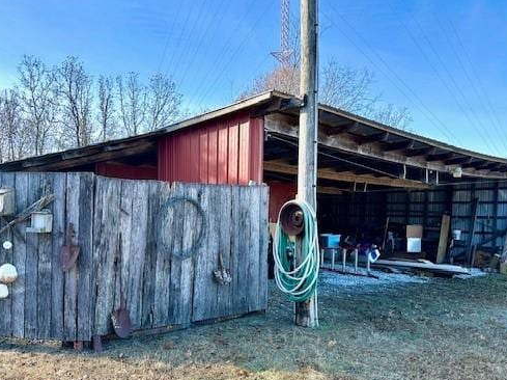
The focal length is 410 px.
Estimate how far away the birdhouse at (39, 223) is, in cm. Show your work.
Edges: (26, 227), (52, 227)
Physical span ≈ 20.9 cm
Apparent span = 52 − 26 = 26 px
Depth = focal length × physical span ÷ apparent span = 410 × 20.9 ÷ 26 = 329.6 cm
